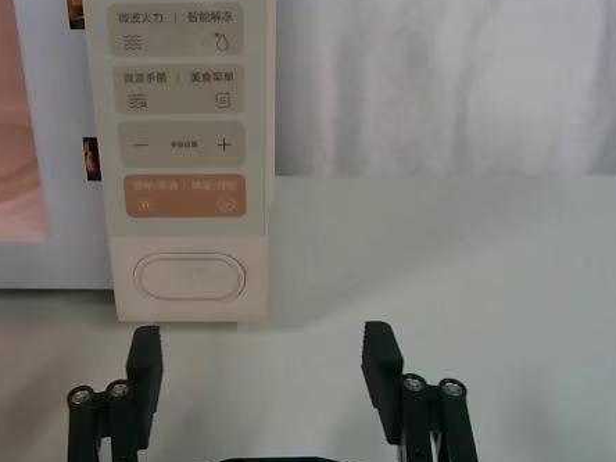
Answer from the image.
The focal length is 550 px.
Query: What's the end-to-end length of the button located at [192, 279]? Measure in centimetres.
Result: about 5.7 cm
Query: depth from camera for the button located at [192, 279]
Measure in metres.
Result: about 0.283 m
